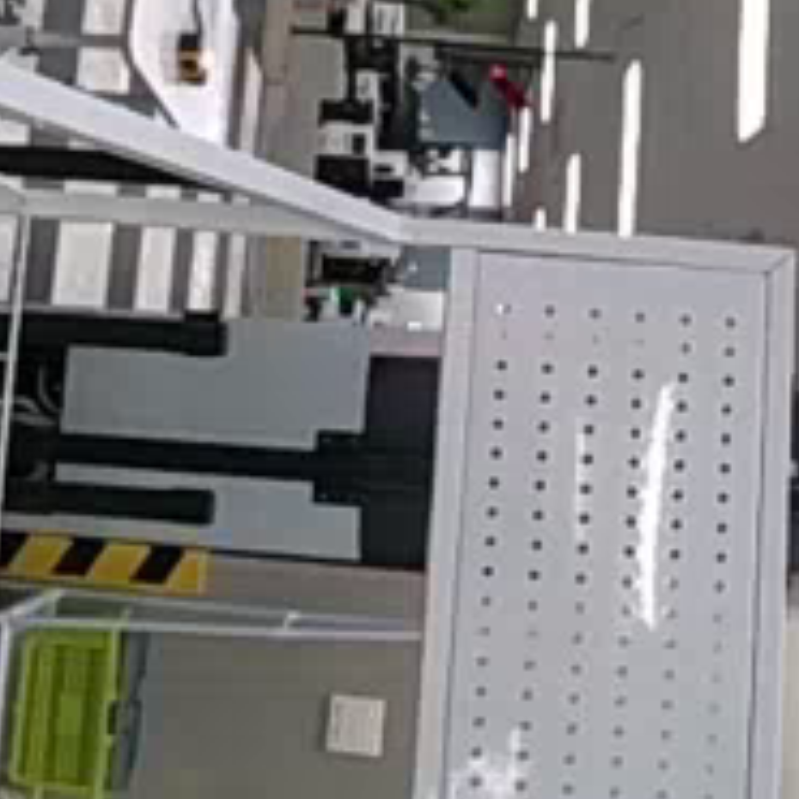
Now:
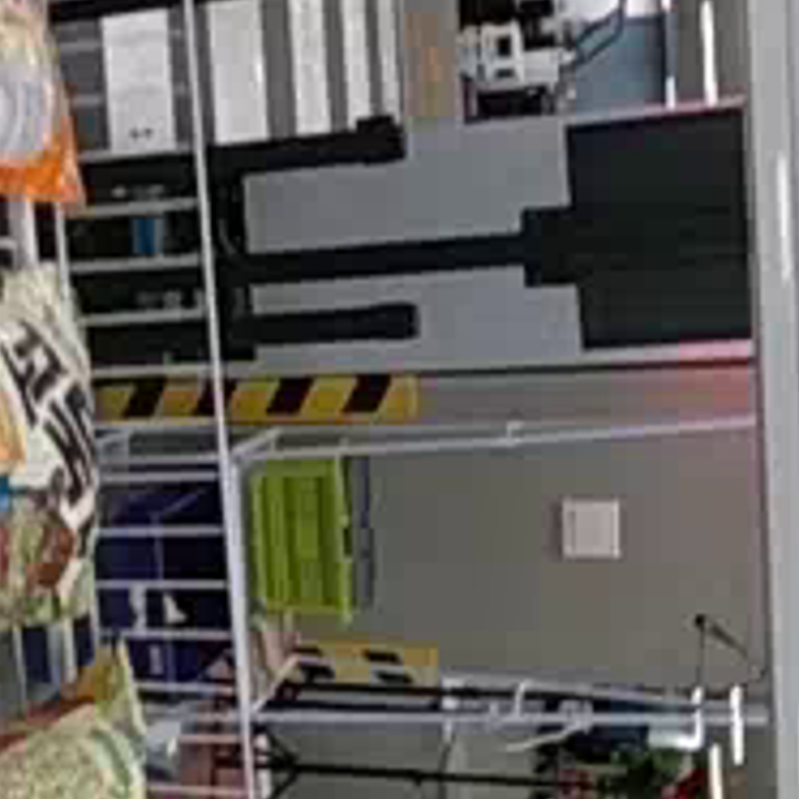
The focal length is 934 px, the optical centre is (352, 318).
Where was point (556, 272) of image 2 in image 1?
[342, 493]
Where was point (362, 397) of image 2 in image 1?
[152, 567]
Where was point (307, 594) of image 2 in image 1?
[61, 772]
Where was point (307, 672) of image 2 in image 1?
out of view
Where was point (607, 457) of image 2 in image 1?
[379, 655]
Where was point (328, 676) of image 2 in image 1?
out of view
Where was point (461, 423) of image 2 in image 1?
[245, 605]
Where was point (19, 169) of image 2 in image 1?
out of view
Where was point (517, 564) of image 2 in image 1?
[280, 755]
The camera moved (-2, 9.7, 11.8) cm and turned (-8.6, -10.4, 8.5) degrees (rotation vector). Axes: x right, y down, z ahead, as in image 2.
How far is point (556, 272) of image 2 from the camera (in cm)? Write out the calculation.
Same point in image 1: (342, 493)
Lens distortion: small
With the camera's turn undone = (342, 493) rotated by (8.6, 10.4, -8.5) degrees = (527, 340)
Disparity in y = 340 - 272 = 68 px
Pixels from centre = 340 - 318 = 22 px
Depth = (focal length · move down - pixels from centre · move ahead) / disparity = (934 · 9.7 - 22 · 11.8) / 68 = (9059.8 - 259.6) / 68 = 8800.2 / 68 = 129.4 cm
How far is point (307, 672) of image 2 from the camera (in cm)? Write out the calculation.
Same point in image 1: out of view, so can't triangulate
Depth by eye ≈ 214.5 cm
